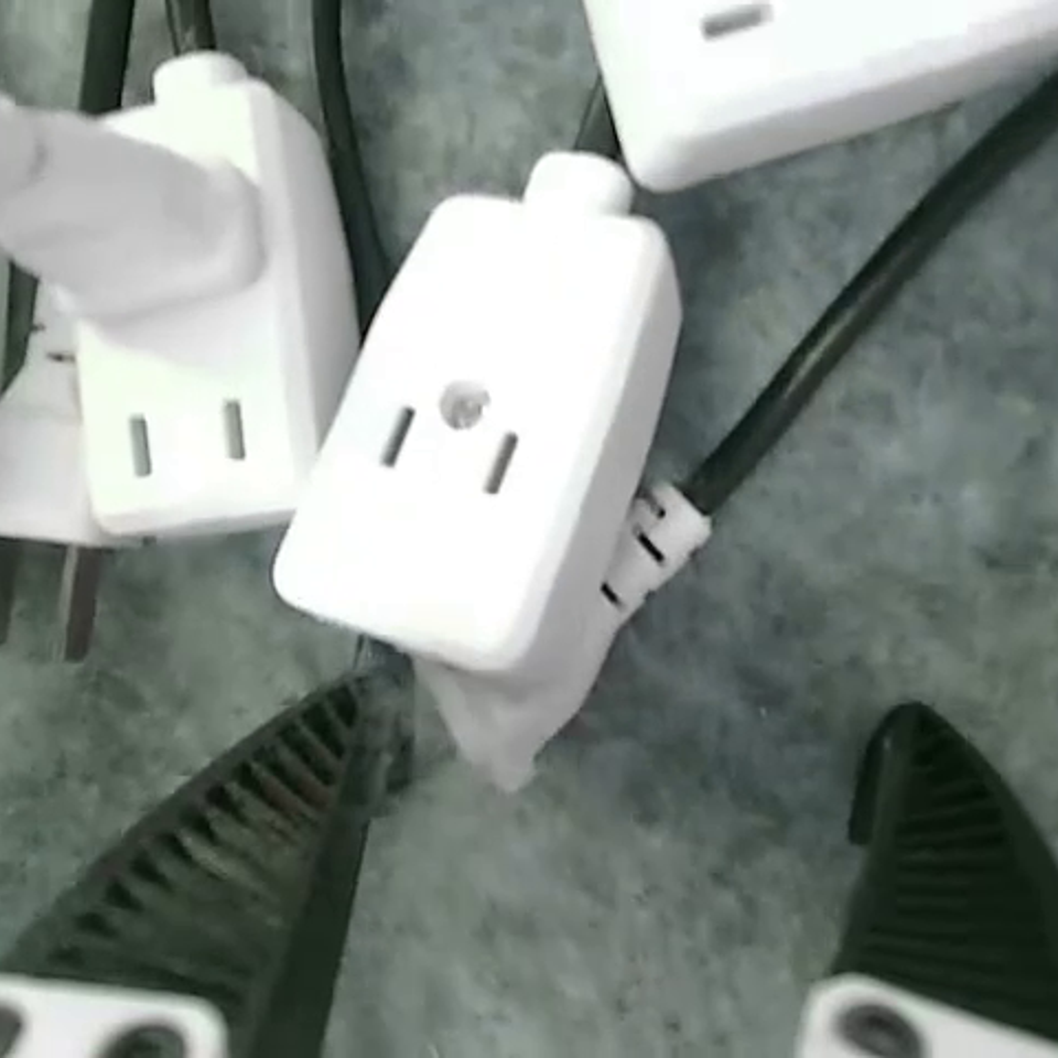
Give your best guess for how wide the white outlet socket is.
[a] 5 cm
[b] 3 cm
b
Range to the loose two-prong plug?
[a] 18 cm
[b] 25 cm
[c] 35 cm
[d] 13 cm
d
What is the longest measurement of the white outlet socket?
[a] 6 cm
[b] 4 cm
a
